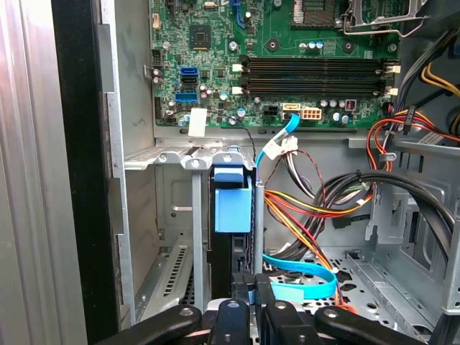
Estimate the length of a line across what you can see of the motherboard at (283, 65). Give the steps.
Physical size ≈ 23.5 cm
Endpoints: (152, 65), (397, 65)
Size in the image = 397 − 152 = 245 px
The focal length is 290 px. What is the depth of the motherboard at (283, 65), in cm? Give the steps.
Distance from the camera = focal length × physical size ÷ size in the image = 290 × 23.5 ÷ 245 = 27.8 cm
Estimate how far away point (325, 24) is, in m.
0.273
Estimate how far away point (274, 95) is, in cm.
28.5
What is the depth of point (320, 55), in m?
0.279
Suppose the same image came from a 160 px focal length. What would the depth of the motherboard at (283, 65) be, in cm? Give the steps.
Distance from the camera = focal length × physical size ÷ size in the image = 160 × 23.5 ÷ 245 = 15.3 cm
